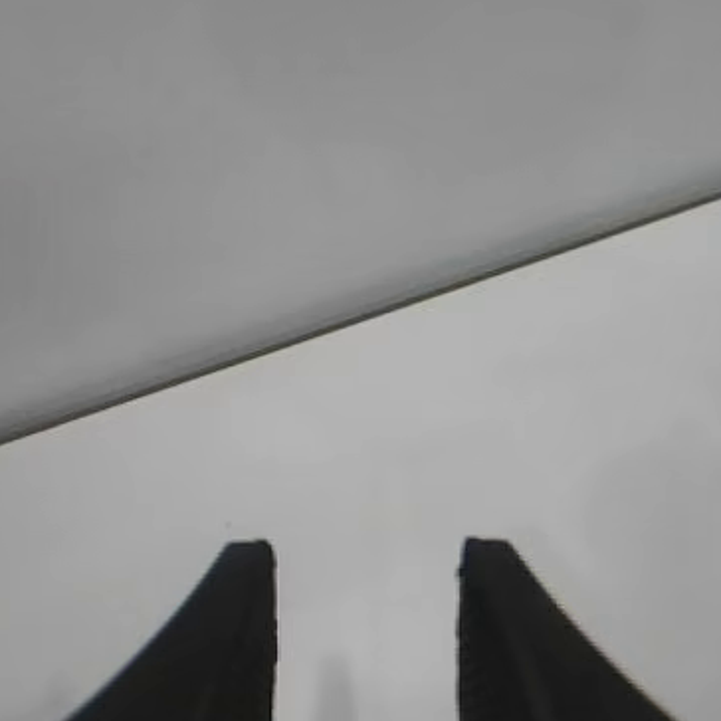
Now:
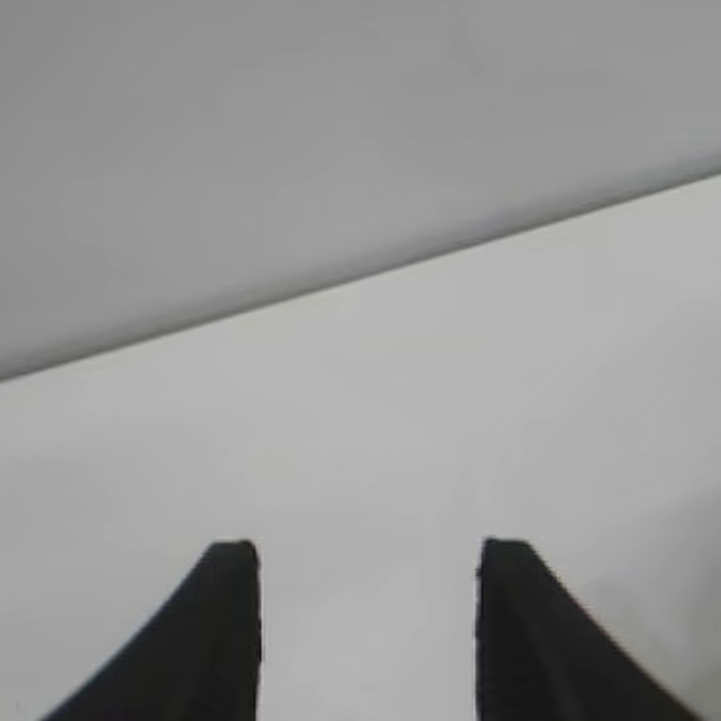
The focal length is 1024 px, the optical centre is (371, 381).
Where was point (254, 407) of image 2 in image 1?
[59, 563]
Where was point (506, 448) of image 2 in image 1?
[392, 610]
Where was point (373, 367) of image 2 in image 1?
[220, 499]
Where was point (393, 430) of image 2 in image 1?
hidden
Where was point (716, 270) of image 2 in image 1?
[654, 351]
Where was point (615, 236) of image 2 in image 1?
[529, 308]
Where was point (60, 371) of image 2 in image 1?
out of view
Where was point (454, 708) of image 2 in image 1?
out of view
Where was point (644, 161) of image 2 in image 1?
[565, 207]
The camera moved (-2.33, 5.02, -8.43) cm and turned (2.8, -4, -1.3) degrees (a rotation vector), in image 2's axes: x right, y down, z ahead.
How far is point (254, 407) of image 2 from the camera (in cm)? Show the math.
Match in image 1: (59, 563)
Lens distortion: small
With the camera's turn undone = (59, 563) rotated by (-2.8, 4, 1.3) degrees = (128, 605)
Shift in y = 605 - 407 = 198 px
Pixels from centre = 605 - 381 = 224 px
Depth = (focal length * move down - pixels from centre * move ahead) / shift = (1024 * 5.02 - 224 * (-8.43)) / 198 = (5140.48 - (-1888.32)) / 198 = 7028.8 / 198 = 35.5 cm
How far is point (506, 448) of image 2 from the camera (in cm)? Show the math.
Match in image 1: (392, 610)
Lens distortion: small
With the camera's turn undone = (392, 610) rotated by (-2.8, 4, 1.3) degrees = (459, 665)
Shift in y = 665 - 448 = 217 px
Pixels from centre = 665 - 381 = 284 px
Depth = (focal length * move down - pixels from centre * move ahead) / shift = (1024 * 5.02 - 284 * (-8.43)) / 217 = (5140.48 - (-2394.12)) / 217 = 7534.6 / 217 = 34.7 cm
